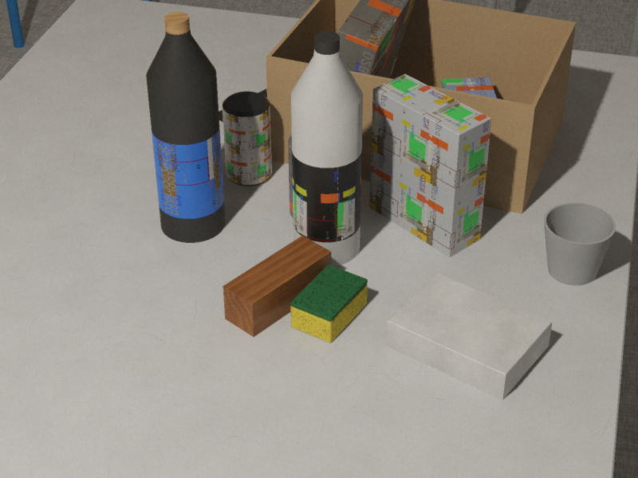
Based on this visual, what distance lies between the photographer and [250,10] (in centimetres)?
355.7

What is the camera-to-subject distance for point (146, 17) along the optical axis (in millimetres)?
2168

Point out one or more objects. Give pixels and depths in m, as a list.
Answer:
- can (247, 138): 1.687 m
- cup (576, 228): 1.586 m

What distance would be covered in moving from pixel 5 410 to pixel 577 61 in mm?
1134

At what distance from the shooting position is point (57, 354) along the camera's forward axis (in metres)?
1.455

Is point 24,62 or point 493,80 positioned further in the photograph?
point 24,62

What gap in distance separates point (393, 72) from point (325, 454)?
0.794m

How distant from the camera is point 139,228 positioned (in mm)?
1660

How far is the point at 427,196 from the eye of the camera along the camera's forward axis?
158.8cm

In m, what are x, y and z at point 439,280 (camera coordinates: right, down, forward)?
(0.149, 0.051, 1.505)

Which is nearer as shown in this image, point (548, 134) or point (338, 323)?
point (338, 323)

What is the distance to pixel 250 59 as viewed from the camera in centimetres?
204.2

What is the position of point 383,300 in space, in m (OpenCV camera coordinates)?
(0.082, 0.078, 1.535)

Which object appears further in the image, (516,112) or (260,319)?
(516,112)

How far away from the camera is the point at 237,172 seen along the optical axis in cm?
172.5

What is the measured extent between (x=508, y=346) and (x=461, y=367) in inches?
2.35

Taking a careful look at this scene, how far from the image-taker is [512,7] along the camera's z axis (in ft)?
11.711

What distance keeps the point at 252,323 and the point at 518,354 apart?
0.319 m
